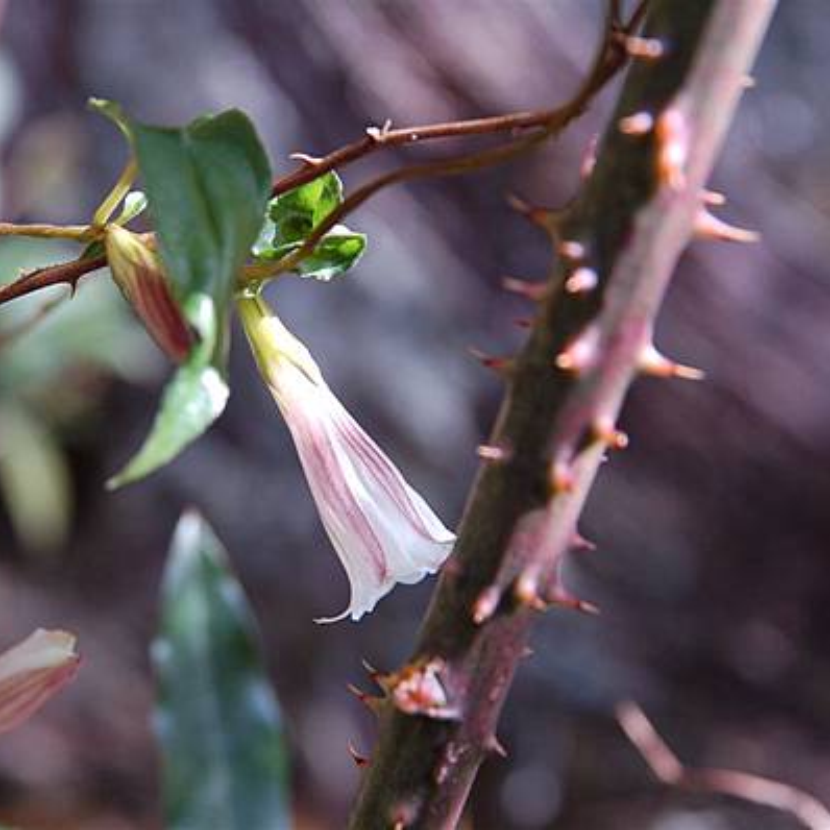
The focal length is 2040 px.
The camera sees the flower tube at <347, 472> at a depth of 21 cm.
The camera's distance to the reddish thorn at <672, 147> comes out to 18 cm.
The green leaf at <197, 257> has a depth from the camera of 18 cm.
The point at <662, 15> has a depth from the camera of 18 cm.
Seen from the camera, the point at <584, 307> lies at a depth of 18 cm.
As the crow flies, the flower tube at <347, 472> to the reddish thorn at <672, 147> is 6 cm.
